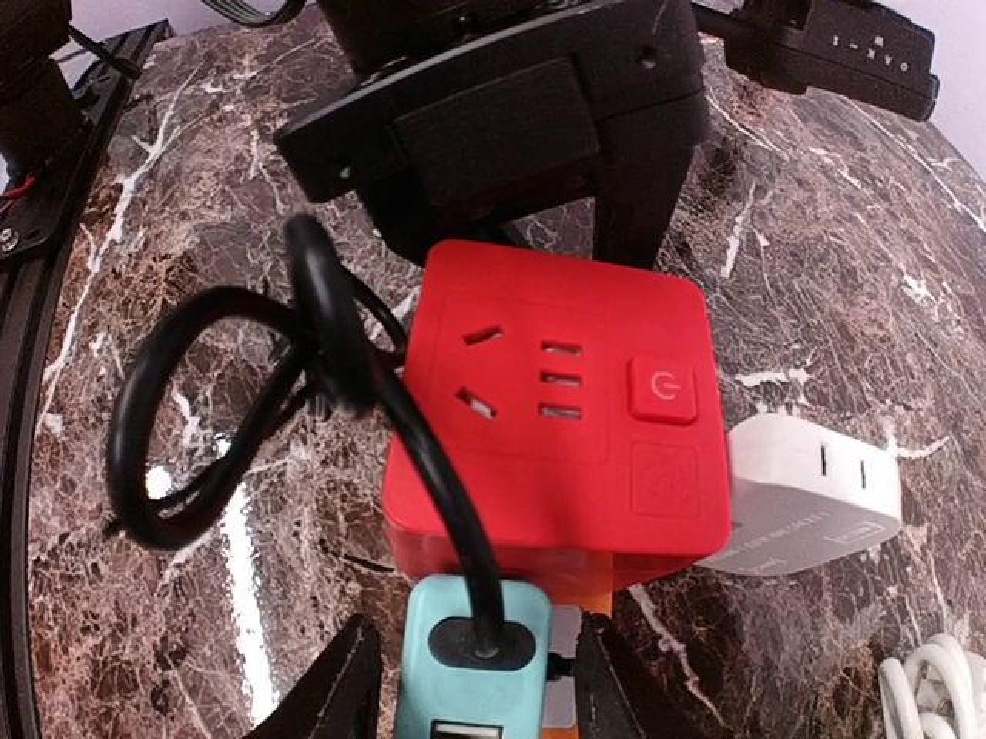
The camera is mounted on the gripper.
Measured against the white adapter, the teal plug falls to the left in the image.
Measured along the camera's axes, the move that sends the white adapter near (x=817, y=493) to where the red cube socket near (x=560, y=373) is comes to 0.053m left, 0.024m up and 0.000m forward.
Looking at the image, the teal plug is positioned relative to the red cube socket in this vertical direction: down.
